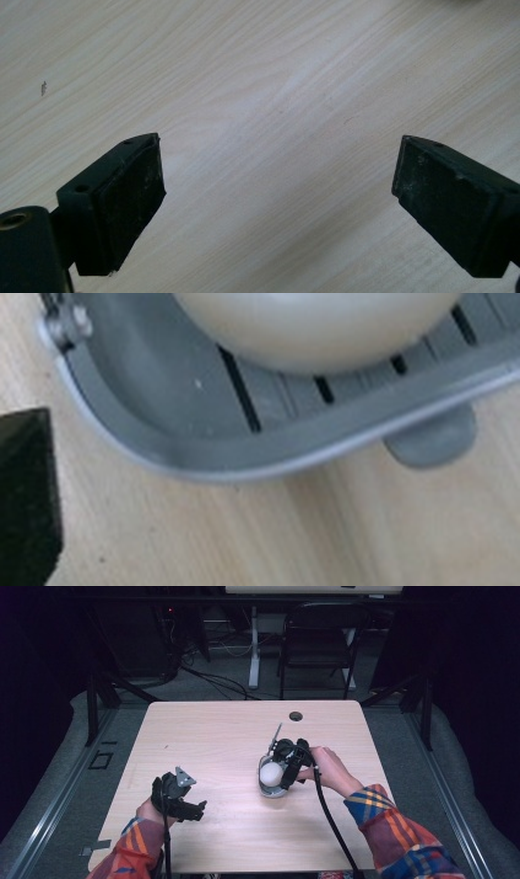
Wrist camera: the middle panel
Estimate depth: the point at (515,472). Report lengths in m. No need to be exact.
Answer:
0.19 m
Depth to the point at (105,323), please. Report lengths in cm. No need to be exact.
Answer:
16 cm
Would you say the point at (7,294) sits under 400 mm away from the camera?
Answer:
Yep
